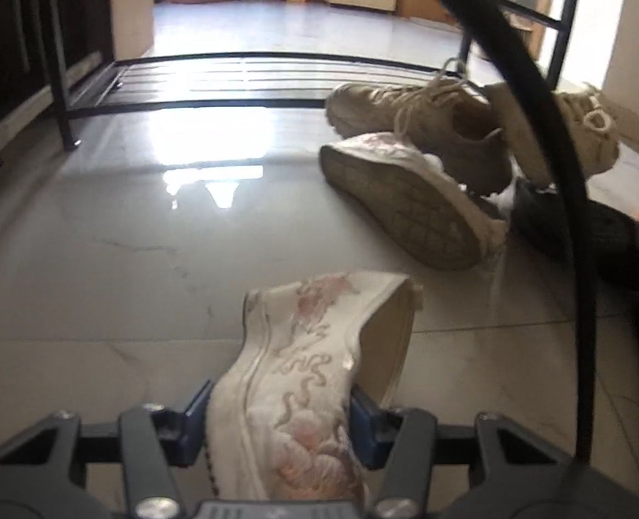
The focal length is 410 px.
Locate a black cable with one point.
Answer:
(541,103)

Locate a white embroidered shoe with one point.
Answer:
[305,381]

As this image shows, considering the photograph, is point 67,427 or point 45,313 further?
point 45,313

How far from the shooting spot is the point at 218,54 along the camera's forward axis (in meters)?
0.730

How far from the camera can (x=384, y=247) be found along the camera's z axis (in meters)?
0.390

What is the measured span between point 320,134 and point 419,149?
0.156 m

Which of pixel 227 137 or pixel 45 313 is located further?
pixel 227 137

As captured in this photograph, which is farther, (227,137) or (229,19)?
(229,19)

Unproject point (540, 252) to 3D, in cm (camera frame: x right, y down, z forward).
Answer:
(25.6, -1.3, 42.2)

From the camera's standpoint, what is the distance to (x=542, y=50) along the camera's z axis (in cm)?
122.5

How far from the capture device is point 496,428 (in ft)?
0.279

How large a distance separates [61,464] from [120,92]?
788mm

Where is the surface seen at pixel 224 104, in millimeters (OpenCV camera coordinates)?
(-124, -213, 515)

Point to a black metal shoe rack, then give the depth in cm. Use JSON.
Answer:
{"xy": [195, 84], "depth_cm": 71.4}

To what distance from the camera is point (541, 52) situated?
1233 millimetres

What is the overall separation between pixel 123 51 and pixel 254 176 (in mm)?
613

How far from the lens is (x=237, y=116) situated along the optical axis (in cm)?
59.7

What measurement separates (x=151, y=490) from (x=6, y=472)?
3.0 centimetres

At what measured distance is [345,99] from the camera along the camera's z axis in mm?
494

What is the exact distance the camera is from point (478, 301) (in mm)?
351
